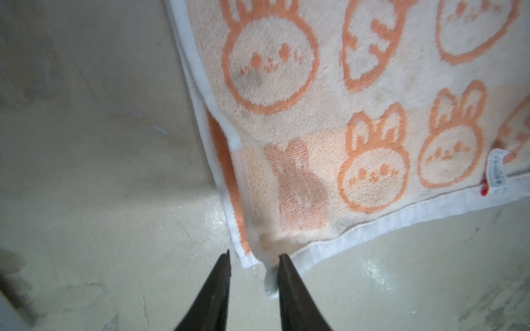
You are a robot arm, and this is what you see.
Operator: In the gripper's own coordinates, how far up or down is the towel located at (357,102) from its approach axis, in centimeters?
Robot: up: 6.7
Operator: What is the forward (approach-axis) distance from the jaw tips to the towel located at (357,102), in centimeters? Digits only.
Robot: 4.9
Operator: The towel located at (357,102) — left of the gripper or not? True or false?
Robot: False.
